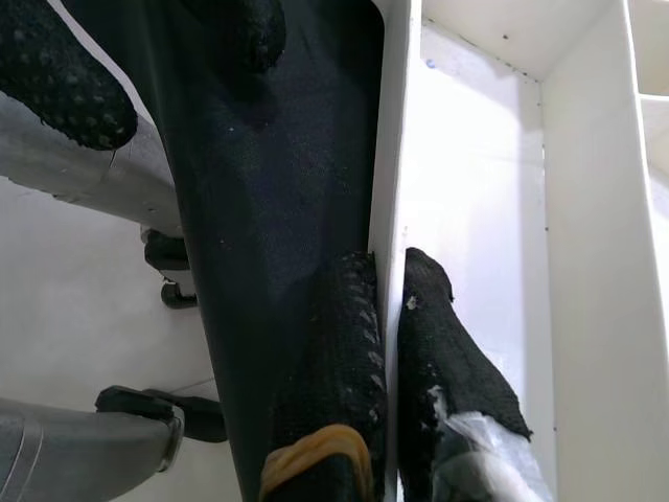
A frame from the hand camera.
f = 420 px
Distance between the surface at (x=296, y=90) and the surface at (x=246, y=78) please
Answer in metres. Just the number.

0.016

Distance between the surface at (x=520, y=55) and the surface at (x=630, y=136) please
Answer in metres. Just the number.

0.065

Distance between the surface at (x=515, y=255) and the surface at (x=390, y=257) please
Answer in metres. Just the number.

0.098

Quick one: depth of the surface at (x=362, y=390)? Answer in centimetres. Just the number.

5.9

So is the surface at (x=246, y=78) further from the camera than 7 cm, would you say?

yes

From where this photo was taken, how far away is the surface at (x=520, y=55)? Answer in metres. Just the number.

0.177

